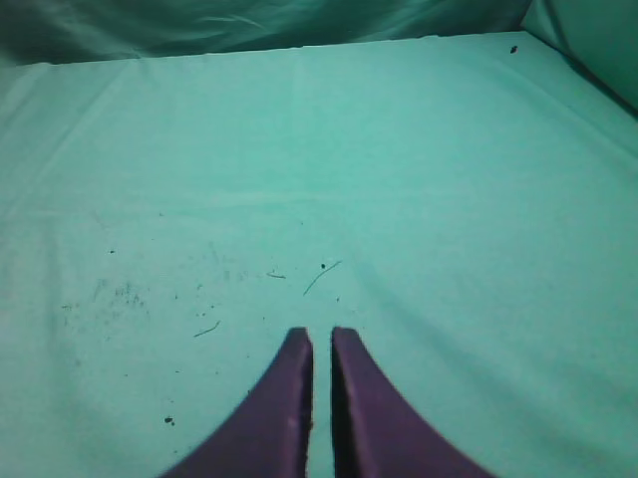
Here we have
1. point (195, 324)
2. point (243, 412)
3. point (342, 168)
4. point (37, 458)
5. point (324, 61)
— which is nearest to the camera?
point (243, 412)

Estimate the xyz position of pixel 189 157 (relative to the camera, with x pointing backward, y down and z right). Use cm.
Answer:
(-46.2, -6.0, -12.4)

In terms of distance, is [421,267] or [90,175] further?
[90,175]

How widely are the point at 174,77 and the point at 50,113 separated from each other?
15.1cm

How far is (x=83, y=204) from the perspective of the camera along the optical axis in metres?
0.412

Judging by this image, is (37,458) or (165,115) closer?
(37,458)

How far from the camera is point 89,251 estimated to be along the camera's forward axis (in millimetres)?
363

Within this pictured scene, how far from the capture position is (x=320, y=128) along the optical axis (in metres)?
0.492

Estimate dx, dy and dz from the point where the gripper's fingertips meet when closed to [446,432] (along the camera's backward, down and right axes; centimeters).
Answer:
(-11.8, 7.7, 6.2)

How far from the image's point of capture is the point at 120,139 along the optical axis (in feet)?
1.645

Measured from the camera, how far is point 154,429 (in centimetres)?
24.8

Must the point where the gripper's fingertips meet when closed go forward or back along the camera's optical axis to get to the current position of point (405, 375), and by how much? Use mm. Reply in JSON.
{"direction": "forward", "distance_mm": 143}

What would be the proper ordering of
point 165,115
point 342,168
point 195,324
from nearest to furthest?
point 195,324
point 342,168
point 165,115

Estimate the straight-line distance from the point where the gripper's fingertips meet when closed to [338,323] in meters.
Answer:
0.177

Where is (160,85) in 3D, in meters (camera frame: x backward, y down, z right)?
(-0.609, -0.168, -0.198)

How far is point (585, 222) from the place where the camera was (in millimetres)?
357

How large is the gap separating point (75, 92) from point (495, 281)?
0.547 meters

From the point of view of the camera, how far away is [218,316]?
305 millimetres

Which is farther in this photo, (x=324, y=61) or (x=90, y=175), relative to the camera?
(x=324, y=61)

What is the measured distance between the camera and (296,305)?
0.308 meters

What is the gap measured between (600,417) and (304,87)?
17.53 inches

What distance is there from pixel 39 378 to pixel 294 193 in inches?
8.59

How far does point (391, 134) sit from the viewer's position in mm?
473

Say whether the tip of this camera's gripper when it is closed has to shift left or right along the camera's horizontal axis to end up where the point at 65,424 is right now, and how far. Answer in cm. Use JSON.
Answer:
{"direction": "left", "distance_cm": 13.1}

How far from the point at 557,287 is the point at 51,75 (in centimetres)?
66.7

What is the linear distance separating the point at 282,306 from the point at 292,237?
0.221ft

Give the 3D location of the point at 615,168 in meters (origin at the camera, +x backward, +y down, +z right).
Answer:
(-0.408, -0.043, 0.243)
